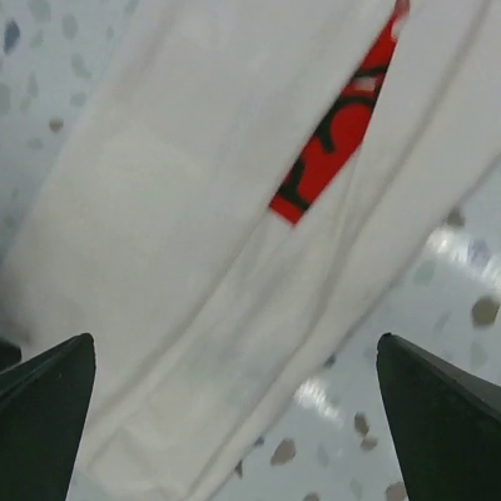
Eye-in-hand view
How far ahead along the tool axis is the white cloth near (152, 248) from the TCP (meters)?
Counting only the direction the gripper points, the white cloth near (152, 248) is ahead of the jaw tips by 0.143 m.

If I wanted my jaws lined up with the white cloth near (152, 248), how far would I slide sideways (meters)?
The TCP must translate sideways to align with the white cloth near (152, 248), by 0.055 m to the left.

